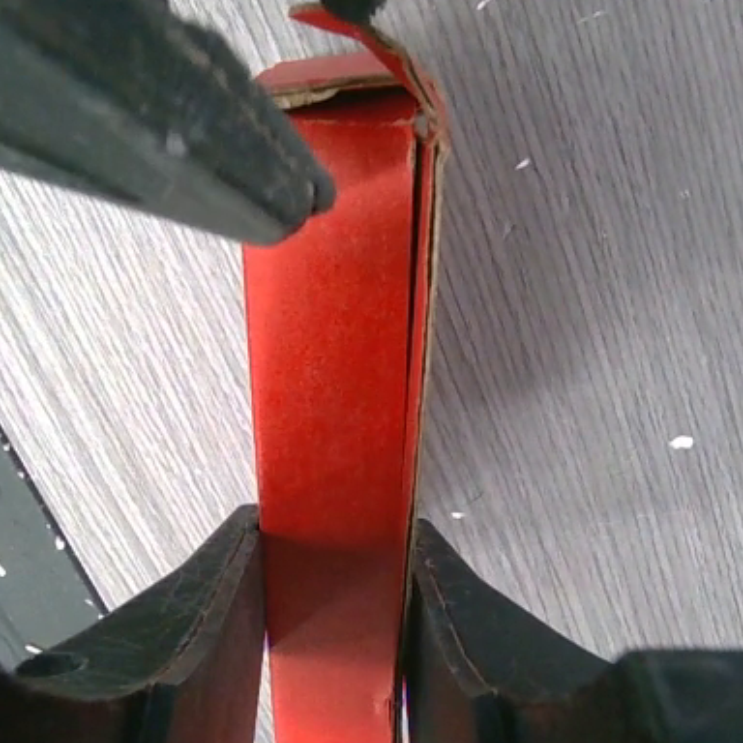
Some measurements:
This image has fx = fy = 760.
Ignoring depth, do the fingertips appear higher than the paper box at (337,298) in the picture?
No
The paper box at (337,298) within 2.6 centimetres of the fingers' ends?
No
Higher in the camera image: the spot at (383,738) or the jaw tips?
The jaw tips
